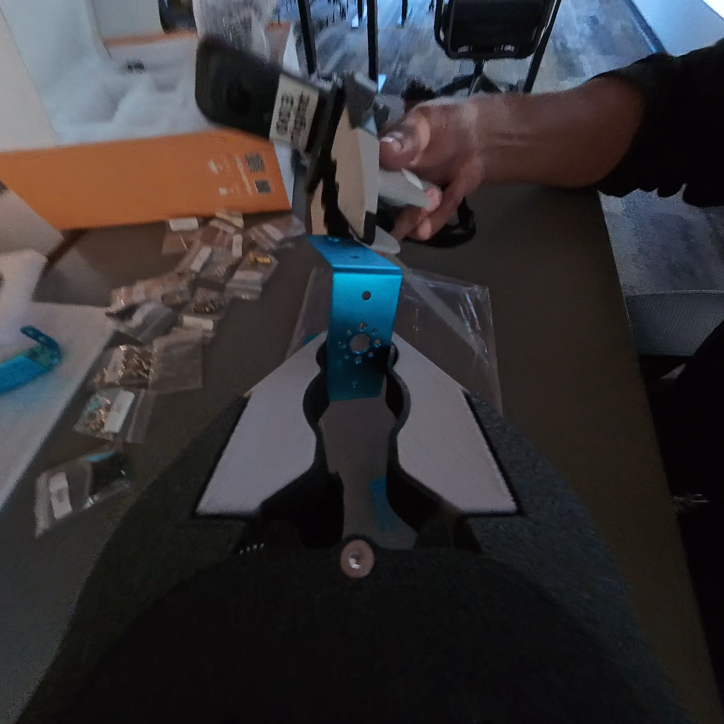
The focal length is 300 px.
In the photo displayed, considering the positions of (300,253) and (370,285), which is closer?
(370,285)

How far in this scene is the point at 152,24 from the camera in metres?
0.45

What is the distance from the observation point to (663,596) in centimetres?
17.1

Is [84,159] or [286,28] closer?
[84,159]

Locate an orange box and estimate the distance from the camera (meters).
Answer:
(137,176), 0.315 meters

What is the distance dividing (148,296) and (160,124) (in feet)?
0.70

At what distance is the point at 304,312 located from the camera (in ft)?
0.93

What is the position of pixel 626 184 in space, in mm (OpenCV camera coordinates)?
(283, -189, 324)

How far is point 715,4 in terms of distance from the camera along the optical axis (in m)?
1.86

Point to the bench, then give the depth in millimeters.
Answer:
(529, 352), 251 millimeters

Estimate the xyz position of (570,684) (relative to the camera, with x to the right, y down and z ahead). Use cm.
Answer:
(2.7, 4.2, 3.9)

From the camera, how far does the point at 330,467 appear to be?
0.21 meters

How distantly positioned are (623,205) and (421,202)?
1.88 meters

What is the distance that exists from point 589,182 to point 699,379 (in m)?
0.23

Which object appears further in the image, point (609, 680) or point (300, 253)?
point (300, 253)

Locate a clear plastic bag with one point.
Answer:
(450,313)

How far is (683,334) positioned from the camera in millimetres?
349

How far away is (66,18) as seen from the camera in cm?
37.5

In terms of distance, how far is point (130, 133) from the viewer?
337mm

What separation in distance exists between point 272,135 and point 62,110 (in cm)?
35.9

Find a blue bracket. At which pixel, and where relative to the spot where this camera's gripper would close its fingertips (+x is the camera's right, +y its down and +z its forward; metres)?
(366,309), offset (0.002, -0.004, -0.043)
